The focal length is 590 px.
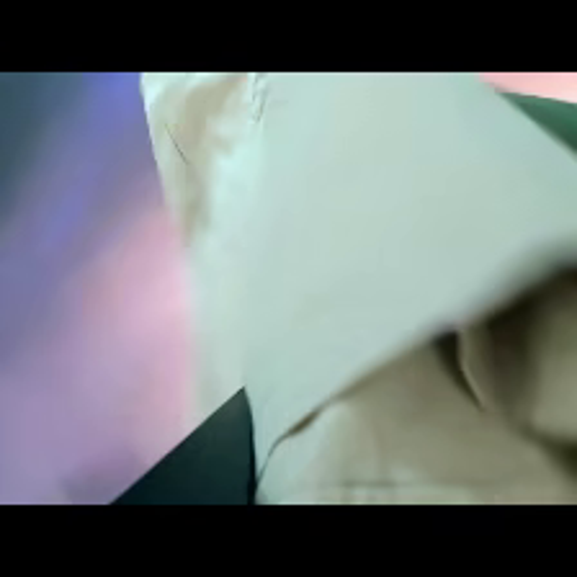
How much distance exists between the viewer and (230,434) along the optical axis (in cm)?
13.0

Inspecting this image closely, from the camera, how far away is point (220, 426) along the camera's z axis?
135mm

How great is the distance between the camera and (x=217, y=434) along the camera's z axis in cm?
13.0

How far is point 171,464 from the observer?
114 millimetres

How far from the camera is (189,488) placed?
0.106 m
